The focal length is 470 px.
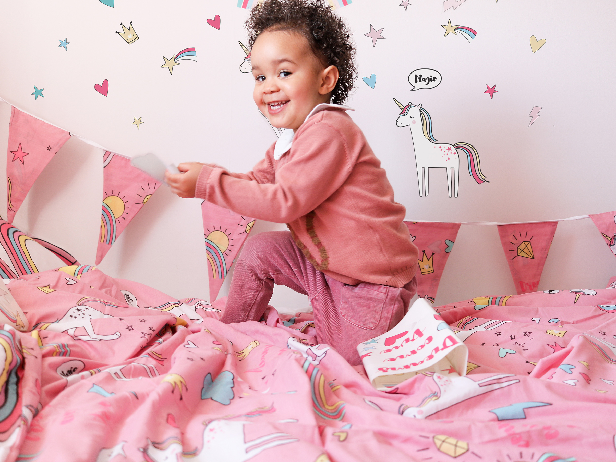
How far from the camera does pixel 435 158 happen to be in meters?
1.52

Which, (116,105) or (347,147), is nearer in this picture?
(347,147)

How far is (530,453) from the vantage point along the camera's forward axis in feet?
1.86

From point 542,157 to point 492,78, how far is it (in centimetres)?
30

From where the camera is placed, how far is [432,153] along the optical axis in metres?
1.52

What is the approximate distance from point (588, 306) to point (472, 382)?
0.69 meters

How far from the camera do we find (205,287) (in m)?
1.68

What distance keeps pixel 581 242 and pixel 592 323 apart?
18.4 inches

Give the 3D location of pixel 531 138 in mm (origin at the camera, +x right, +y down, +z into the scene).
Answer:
(723, -298, 1515)

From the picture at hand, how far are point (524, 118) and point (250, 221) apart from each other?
37.1 inches

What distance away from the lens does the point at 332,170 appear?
39.2 inches

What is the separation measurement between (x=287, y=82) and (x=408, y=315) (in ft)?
1.95

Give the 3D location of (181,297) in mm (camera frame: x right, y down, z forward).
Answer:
(-459, 242, 1696)

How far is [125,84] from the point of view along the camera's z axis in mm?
1592

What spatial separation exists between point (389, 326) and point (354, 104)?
83 centimetres

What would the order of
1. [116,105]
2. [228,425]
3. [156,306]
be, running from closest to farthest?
1. [228,425]
2. [156,306]
3. [116,105]

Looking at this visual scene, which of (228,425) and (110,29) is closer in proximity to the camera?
(228,425)

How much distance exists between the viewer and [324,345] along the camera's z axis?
95cm

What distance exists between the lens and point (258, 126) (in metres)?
1.60

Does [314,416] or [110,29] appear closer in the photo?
[314,416]

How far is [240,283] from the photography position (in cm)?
117

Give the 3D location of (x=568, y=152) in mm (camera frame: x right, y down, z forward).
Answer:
(837, -254, 1508)

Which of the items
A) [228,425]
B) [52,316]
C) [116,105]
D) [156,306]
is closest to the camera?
[228,425]
